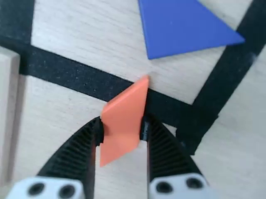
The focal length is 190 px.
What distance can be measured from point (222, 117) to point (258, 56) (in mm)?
41

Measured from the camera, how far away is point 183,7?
0.281 ft

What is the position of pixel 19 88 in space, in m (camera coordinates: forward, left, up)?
(0.118, 0.069, 0.005)

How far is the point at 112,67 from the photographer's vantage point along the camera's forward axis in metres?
0.108

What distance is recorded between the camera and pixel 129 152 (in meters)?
0.137

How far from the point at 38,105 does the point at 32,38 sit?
42 mm

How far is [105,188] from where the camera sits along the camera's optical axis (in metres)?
0.155

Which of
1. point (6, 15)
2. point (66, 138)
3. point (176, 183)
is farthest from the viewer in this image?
point (66, 138)

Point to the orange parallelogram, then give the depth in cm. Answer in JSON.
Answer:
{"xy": [125, 112], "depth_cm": 11.5}

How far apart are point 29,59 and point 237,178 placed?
6.48 inches

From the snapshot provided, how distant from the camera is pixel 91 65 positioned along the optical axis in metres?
0.108

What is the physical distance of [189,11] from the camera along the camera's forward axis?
8.6 cm

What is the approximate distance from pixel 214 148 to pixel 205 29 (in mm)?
83

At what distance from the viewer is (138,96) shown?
110 millimetres

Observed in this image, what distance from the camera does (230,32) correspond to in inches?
3.52

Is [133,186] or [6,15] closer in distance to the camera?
[6,15]

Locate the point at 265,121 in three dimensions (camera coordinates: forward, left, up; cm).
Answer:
(12.0, -8.5, -1.5)

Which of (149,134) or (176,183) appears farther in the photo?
(149,134)
